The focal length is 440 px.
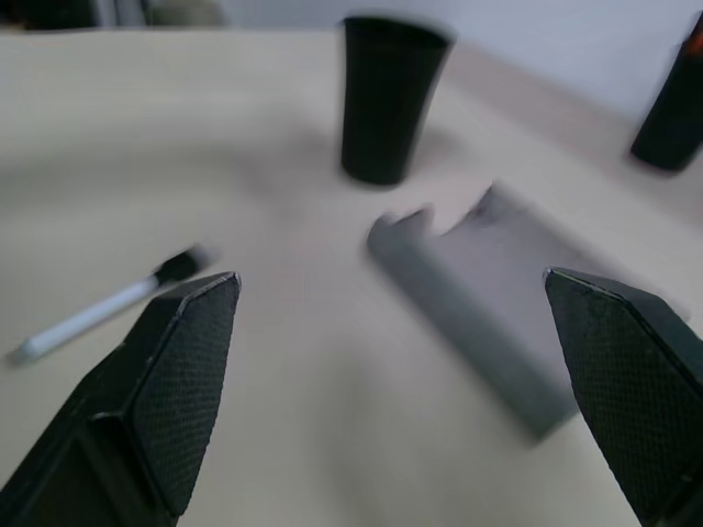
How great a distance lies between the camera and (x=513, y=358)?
0.662 feet

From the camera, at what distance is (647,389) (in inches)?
2.57

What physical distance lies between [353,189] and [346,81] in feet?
0.28

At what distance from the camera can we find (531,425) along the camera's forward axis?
199 millimetres

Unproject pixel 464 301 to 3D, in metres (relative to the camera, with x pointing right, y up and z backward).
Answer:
(0.061, -0.020, -0.227)

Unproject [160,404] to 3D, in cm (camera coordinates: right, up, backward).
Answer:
(-2.7, -2.0, -6.2)

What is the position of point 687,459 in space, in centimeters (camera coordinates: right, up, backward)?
(4.8, -2.8, -6.0)

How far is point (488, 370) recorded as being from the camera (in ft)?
0.70

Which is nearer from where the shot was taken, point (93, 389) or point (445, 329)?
point (93, 389)

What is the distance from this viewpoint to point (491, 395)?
0.720 ft

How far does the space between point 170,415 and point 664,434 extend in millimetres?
72

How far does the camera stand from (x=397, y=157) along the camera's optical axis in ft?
1.11

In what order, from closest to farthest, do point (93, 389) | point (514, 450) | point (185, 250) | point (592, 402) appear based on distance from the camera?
point (93, 389) → point (592, 402) → point (514, 450) → point (185, 250)

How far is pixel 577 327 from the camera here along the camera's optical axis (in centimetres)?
8.6

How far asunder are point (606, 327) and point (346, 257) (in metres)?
0.22

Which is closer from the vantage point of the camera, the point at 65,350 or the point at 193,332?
the point at 193,332

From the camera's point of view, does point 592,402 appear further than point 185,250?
No

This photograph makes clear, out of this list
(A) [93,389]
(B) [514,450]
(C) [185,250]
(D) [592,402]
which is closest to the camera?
(A) [93,389]

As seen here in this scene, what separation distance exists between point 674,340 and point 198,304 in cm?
7.5

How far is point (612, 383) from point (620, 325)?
0.01 m

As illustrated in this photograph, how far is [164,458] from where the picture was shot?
0.206ft

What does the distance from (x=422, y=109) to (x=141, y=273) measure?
0.744 feet

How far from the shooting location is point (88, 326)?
8.67 inches
